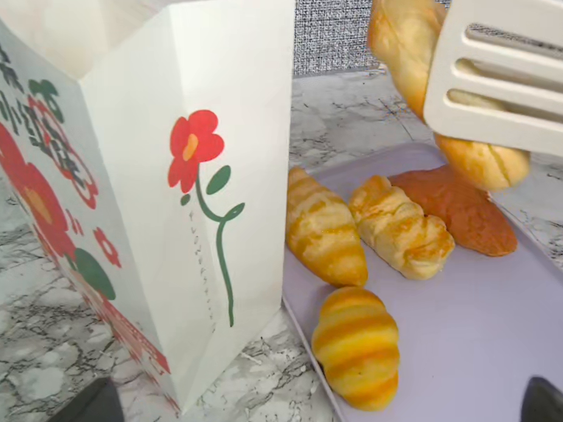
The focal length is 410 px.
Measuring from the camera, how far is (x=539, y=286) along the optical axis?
15.59 inches

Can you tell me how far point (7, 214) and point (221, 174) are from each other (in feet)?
1.018

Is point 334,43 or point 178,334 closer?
point 178,334

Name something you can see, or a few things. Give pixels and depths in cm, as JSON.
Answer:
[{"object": "brown pastry", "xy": [461, 211], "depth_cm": 40.3}, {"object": "bag", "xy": [157, 141], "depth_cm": 17.3}, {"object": "tray", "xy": [537, 331], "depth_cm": 36.8}]

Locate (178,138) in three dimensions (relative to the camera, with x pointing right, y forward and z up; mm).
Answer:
(-46, 189, 32)

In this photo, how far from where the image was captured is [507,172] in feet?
0.510

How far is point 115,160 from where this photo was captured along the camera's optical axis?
0.150 metres

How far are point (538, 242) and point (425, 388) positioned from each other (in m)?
0.218

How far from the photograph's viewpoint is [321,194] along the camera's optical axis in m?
0.397

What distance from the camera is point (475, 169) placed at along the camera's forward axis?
0.160m

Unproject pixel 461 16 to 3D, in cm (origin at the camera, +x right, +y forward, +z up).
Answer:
(6.0, 12.5, 6.0)

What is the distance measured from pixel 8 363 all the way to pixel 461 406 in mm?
352

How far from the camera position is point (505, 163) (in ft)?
0.502

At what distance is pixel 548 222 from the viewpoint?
1.485ft

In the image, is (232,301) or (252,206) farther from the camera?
(232,301)

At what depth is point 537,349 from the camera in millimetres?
357

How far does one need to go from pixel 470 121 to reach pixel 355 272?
0.238 metres

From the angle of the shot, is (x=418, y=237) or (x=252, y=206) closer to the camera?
(x=252, y=206)
